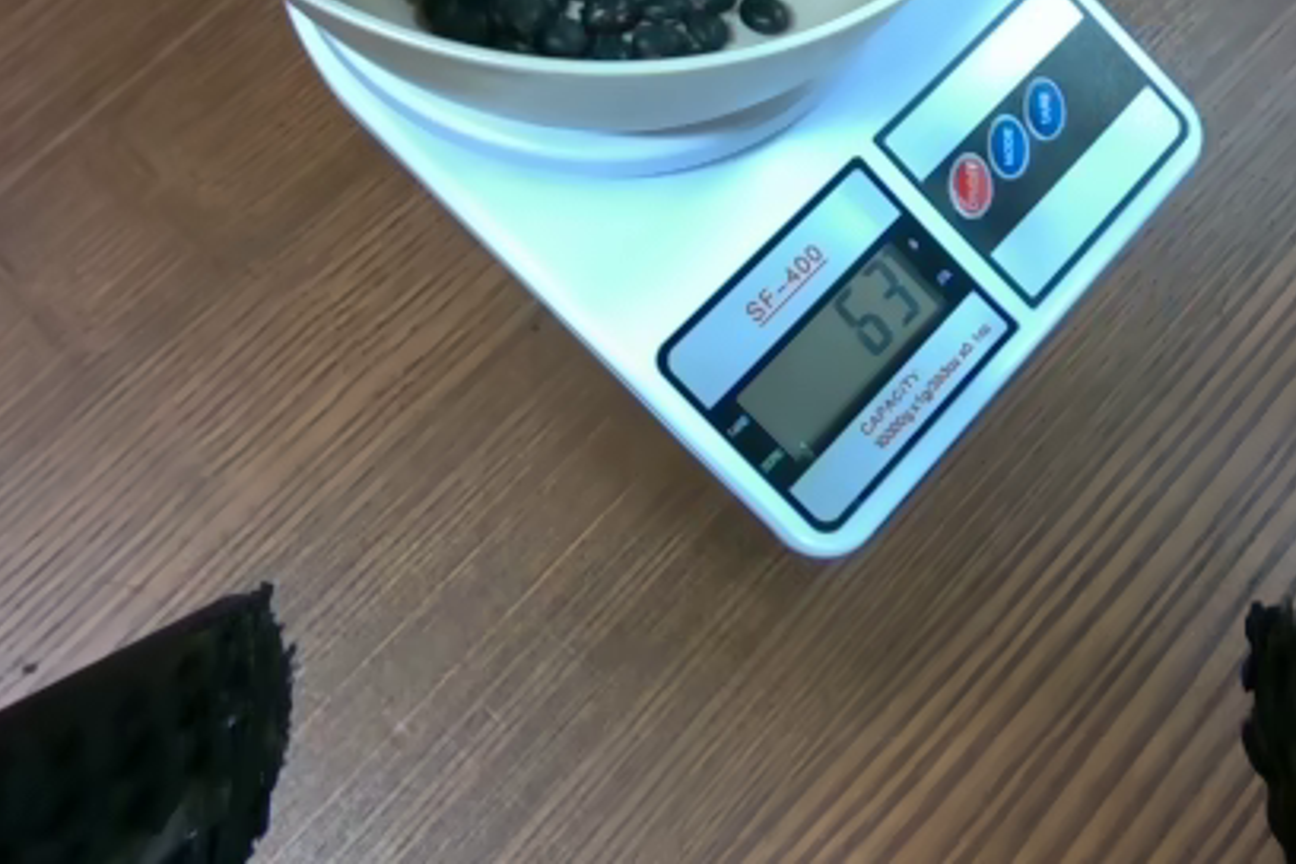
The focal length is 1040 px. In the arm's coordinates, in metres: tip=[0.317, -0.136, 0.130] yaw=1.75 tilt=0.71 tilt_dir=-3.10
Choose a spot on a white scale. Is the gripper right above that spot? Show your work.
White scale: pixel (811, 262)
Going straight down, the gripper lands at: (711, 597)
Gap right in the picture ≈ 0.020 m
Gap up in the picture ≈ 0.075 m
Picture right, in the arm's axes = (cos(yaw), sin(yaw)) = (cos(1.75), sin(1.75)) = (-0.178, 0.984)
Picture up, in the arm's axes = (-sin(yaw), cos(yaw)) = (-0.984, -0.178)
Move = gap right * picture right + gap up * picture up = 0.020 * (-0.178, 0.984) + 0.075 * (-0.984, -0.178) = (-0.077, 0.006) m
Goal = tip + move = (0.317, -0.136) + (-0.077, 0.006) = (0.240, -0.130) m
Length of the move = sqrt((-0.077)^2 + 0.006^2) = 0.077 m
Lined up (within 0.02 m)? 0.077 >= 0.02, so no
